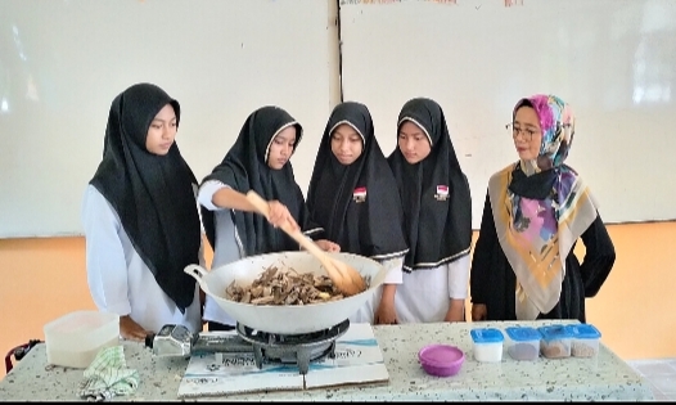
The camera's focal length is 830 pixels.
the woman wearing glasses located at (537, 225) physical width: 0.46 m
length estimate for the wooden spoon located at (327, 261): 0.45 m
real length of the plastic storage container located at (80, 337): 0.23 m
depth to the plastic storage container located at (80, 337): 2.41 m
